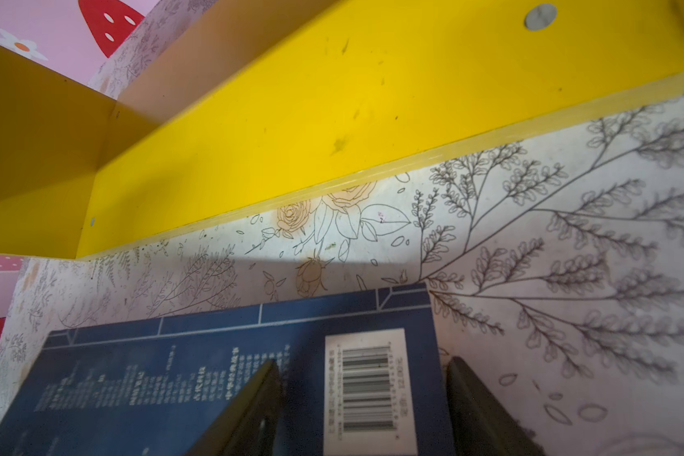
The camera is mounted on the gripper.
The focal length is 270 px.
From the end effector fingertips to the barcode at pixel <368, 388> it is 0.5 cm.
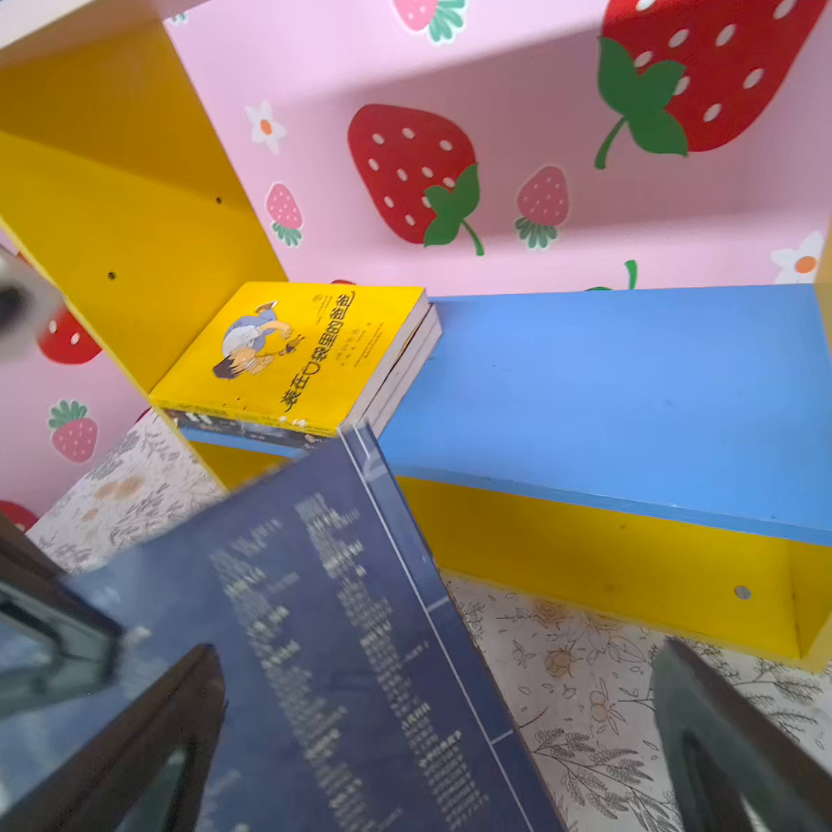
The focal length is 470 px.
From the end effector fingertips to the yellow book at pixel <297, 344> it is 32.6 cm.
